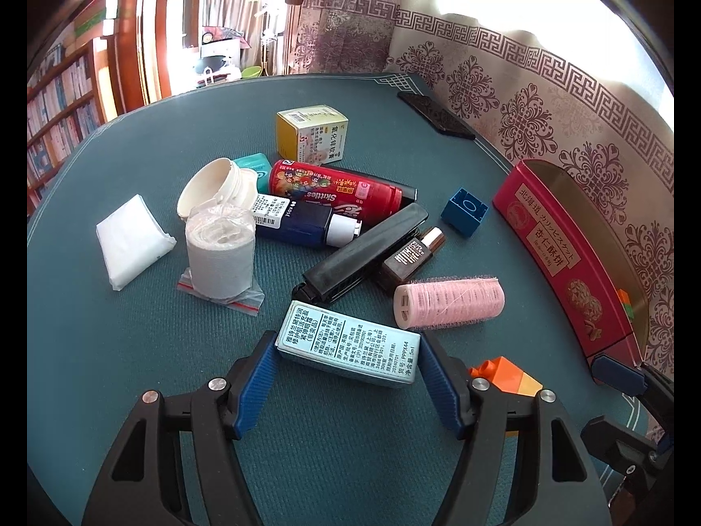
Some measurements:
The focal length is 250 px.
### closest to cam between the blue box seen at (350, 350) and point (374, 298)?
the blue box seen at (350, 350)

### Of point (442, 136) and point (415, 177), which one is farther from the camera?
point (442, 136)

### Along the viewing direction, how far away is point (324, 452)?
~97 millimetres

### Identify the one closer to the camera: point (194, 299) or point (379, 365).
point (379, 365)

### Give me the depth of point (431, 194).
~218 millimetres

